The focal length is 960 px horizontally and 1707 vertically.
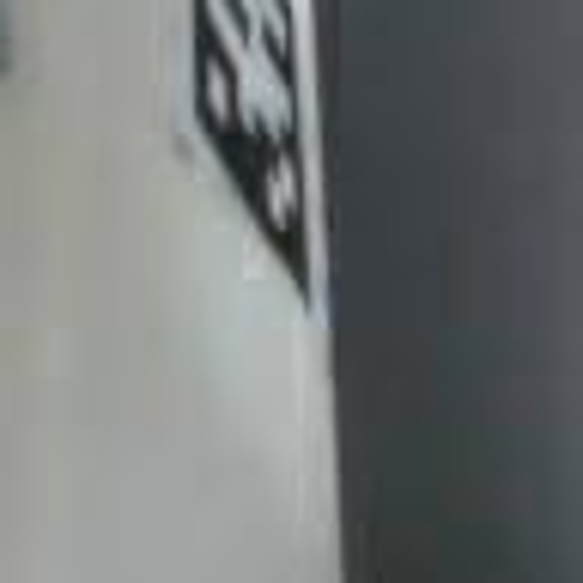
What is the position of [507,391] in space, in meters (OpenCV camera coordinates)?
(0.079, 0.021, 0.355)

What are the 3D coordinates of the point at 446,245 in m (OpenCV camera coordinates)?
(0.052, -0.009, 0.322)

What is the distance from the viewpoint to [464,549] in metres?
0.387

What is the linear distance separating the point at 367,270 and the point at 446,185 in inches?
1.19

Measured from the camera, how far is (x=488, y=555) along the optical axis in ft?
1.284

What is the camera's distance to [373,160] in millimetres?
301

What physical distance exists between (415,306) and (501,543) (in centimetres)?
9.1

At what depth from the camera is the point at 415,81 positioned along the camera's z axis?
11.47 inches

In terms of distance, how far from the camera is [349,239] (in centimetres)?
31.3

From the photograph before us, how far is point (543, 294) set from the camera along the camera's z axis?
0.339m

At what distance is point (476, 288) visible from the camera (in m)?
0.332

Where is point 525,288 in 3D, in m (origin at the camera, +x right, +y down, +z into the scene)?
(0.081, -0.001, 0.336)

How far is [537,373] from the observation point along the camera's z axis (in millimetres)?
354

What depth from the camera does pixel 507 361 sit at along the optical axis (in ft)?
1.145
